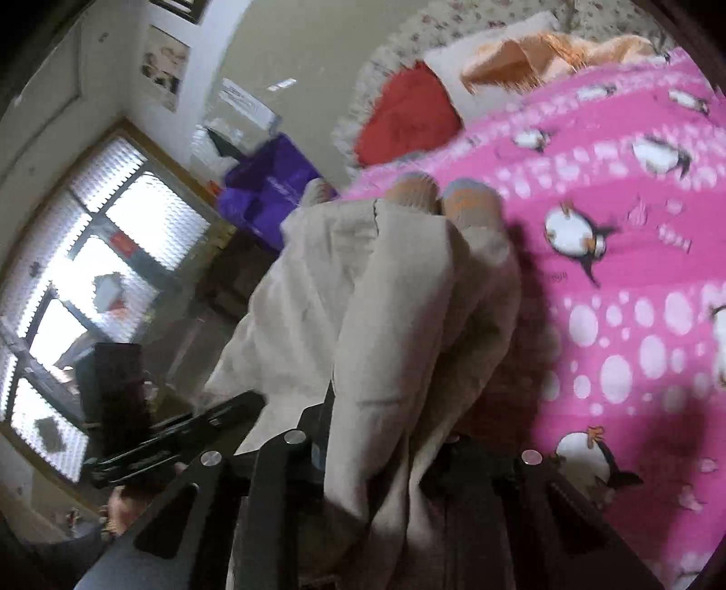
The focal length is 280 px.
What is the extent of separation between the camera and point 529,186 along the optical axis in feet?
0.54

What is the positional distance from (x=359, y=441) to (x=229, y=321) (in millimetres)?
2564

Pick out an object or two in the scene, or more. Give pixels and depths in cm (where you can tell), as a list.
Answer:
- bright window (91, 272)
- garment (409, 295): 7.5 cm

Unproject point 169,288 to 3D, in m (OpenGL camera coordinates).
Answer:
(-1.779, 0.199, -2.031)

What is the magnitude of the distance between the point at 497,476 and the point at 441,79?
81.7cm

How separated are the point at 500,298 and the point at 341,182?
51.60 inches

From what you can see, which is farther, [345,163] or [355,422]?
[345,163]

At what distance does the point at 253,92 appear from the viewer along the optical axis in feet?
3.74

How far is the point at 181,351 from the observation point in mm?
2136

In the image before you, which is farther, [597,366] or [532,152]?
[532,152]

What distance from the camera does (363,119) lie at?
2.732 feet

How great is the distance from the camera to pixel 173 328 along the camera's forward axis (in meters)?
2.08

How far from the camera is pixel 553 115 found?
0.589ft

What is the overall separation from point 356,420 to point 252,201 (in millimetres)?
746

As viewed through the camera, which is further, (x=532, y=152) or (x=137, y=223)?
(x=137, y=223)

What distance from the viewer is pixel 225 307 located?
2177 mm

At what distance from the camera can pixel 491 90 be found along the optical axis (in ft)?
1.39

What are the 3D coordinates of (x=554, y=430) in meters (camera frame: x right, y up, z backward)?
(0.092, -0.059, -0.107)
